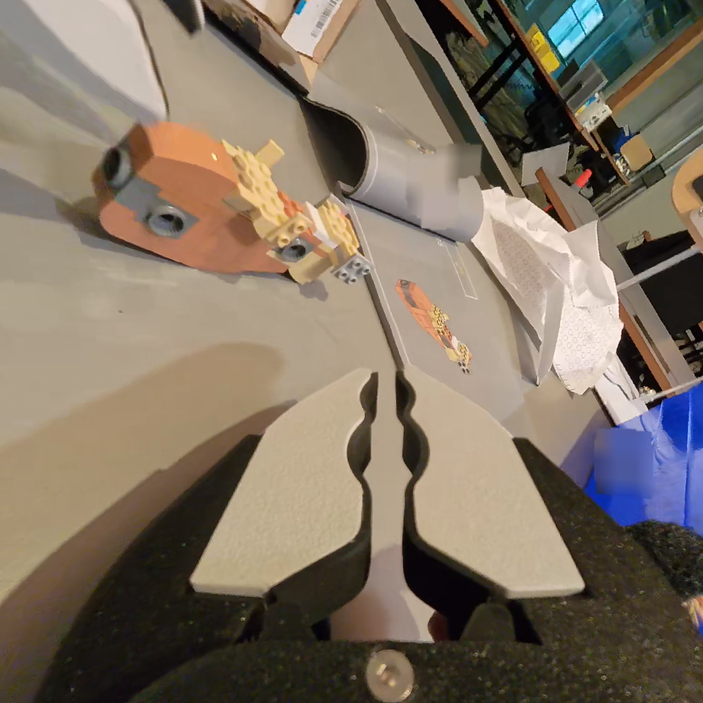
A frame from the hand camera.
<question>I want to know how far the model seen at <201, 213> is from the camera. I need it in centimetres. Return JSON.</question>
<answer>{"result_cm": 15.1}</answer>
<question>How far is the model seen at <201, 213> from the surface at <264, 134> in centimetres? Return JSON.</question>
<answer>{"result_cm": 13.2}</answer>
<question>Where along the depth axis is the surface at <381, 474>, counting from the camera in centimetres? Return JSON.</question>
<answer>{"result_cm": 17.6}</answer>
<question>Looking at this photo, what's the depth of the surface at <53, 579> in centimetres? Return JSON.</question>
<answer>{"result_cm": 9.8}</answer>
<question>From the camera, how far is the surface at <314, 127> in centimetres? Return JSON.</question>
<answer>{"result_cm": 29.9}</answer>
